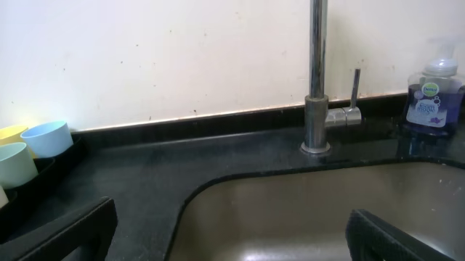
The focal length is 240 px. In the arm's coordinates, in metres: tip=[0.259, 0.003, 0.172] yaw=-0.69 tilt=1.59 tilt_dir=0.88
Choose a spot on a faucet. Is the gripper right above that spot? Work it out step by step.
Faucet: at (322, 118)
Spot straight below the gripper: below the picture
Offset right in the picture: about 0.129 m
Offset up in the picture: about 0.296 m
Picture right, in the arm's axes = (cos(yaw), sin(yaw)) = (cos(-0.69), sin(-0.69)) = (0.771, -0.637)
Picture up, in the arm's axes = (-sin(yaw), cos(yaw)) = (0.637, 0.771)
Move = offset right * picture right + offset up * picture up = 0.129 * (0.771, -0.637) + 0.296 * (0.637, 0.771) = (0.288, 0.146) m
Target = tip + move = (0.259, 0.003) + (0.288, 0.146) = (0.547, 0.149) m
Distance to move = sqrt(0.288^2 + 0.146^2) = 0.323 m
Lined up (within 0.02 m)? 0.323 >= 0.02, so no
